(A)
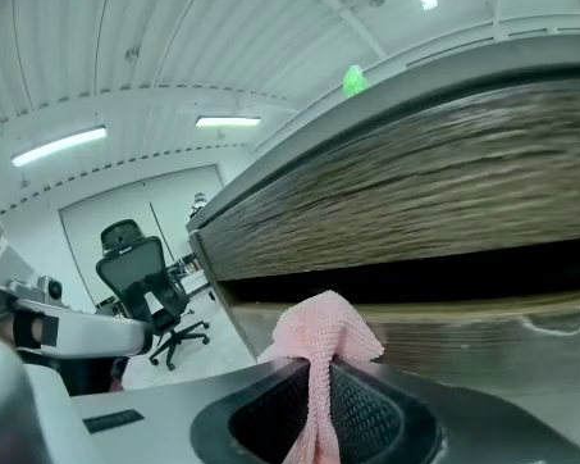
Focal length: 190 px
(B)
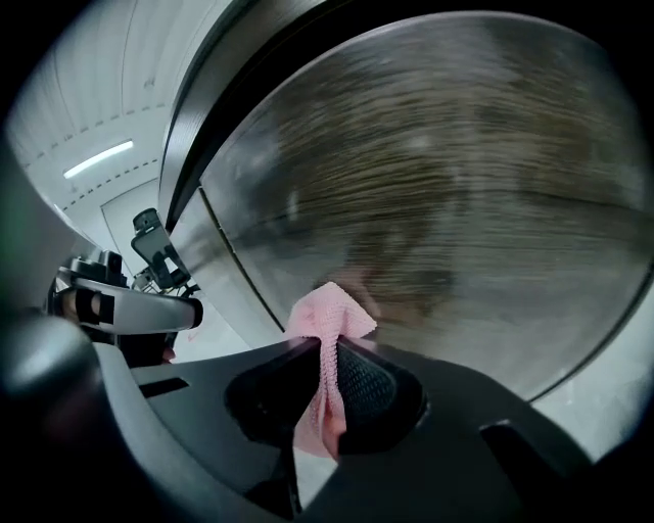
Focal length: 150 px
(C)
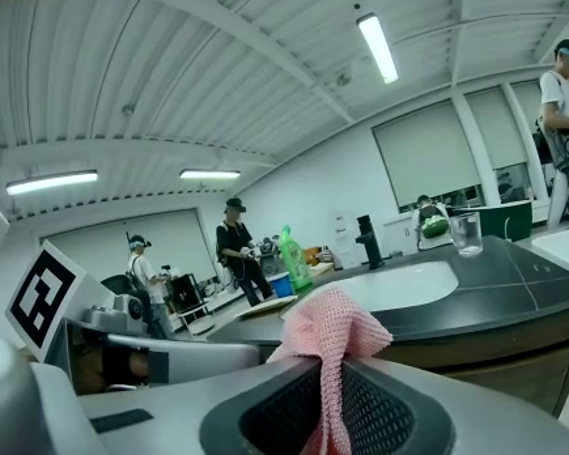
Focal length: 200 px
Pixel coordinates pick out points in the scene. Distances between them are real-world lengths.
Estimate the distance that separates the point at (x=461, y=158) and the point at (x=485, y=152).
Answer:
0.449 m
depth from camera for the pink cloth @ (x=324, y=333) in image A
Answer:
0.092 m
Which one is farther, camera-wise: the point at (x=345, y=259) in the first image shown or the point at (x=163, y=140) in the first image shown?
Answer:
the point at (x=163, y=140) in the first image shown
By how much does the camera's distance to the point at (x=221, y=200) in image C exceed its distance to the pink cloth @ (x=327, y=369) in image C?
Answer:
5.396 m
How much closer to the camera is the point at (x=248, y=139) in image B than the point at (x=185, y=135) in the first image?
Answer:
3.375 m
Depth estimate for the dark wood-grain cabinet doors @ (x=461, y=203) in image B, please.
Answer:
0.047 m
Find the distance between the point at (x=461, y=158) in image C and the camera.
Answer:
2.529 m
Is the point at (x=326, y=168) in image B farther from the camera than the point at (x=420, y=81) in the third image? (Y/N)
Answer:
N
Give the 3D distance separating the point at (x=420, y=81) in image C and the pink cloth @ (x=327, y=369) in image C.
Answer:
4.142 m
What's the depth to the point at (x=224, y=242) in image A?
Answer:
0.151 m
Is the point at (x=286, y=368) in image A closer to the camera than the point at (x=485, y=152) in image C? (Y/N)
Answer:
Y
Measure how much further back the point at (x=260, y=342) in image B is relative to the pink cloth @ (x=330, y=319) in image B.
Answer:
0.253 m
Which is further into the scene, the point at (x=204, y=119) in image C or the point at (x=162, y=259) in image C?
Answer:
the point at (x=162, y=259) in image C
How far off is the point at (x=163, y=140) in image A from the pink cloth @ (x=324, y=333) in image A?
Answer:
4.321 m
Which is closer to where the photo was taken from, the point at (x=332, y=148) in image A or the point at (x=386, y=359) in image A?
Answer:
the point at (x=332, y=148) in image A
